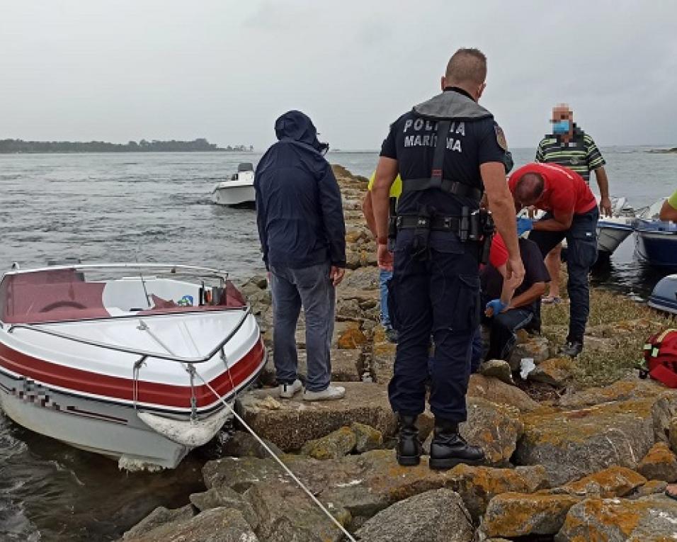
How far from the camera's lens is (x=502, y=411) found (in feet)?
14.4

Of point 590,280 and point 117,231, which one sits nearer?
point 590,280

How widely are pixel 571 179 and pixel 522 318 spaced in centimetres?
133

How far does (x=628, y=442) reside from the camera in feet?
13.0

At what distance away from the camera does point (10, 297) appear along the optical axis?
5.54 metres

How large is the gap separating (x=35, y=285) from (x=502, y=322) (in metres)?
3.98

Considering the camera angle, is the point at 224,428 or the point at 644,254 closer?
the point at 224,428

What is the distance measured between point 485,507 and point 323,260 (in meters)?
1.92

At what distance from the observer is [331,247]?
4.59 m

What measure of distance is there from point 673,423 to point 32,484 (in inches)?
173

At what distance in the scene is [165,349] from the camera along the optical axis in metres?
4.77

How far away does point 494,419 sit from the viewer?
4133 mm

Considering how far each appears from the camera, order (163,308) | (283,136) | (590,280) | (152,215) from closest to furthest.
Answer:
(283,136), (163,308), (590,280), (152,215)

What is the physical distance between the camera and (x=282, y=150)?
4562mm

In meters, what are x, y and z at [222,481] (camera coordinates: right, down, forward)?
(-0.73, 1.31, 4.15)

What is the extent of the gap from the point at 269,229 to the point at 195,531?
2088 mm

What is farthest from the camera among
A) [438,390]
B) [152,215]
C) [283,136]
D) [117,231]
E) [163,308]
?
[152,215]

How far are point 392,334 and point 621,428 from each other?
2.62 meters

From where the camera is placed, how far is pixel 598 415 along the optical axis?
4.36 m

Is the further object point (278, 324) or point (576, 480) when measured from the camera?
point (278, 324)

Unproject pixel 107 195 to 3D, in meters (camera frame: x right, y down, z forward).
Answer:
(-13.21, -4.30, 38.19)

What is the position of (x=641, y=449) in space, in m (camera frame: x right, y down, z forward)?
(1.81, 1.07, 3.99)

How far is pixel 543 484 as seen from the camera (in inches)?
142
